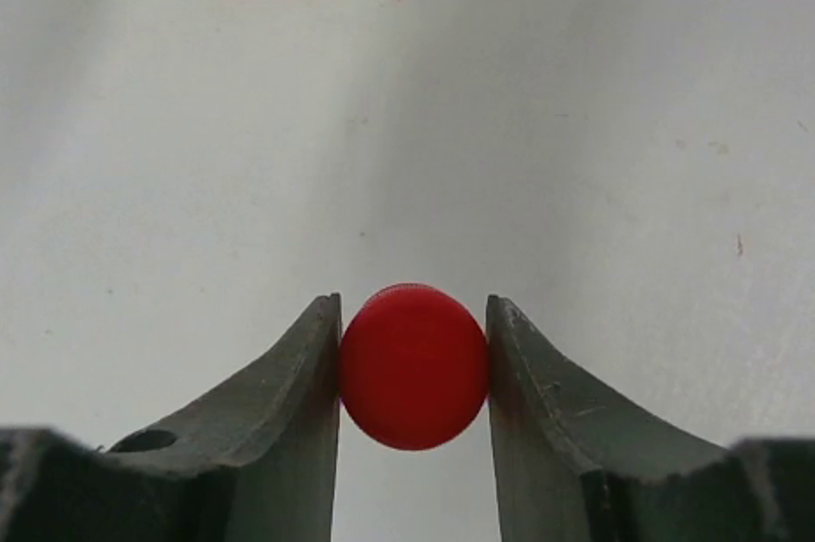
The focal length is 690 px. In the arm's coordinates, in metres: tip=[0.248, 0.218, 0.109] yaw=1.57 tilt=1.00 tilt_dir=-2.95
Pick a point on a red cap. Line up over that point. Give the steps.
Red cap: at (416, 347)
Going straight down, the gripper lands at: (415, 314)
Gap right in the picture ≈ 0.007 m
Gap up in the picture ≈ -0.006 m
Picture right, in the arm's axes = (cos(yaw), sin(yaw)) = (cos(1.57), sin(1.57)) = (0.001, 1.000)
Picture up, in the arm's axes = (-sin(yaw), cos(yaw)) = (-1.000, 0.001)
Move = gap right * picture right + gap up * picture up = 0.007 * (0.001, 1.000) + (-0.006) * (-1.000, 0.001) = (0.006, 0.007) m
Goal = tip + move = (0.248, 0.218) + (0.006, 0.007) = (0.254, 0.225) m
Distance to move = sqrt(0.006^2 + 0.007^2) = 0.009 m
Lined up to begin with (within 0.02 m)? 0.009 < 0.02, so yes
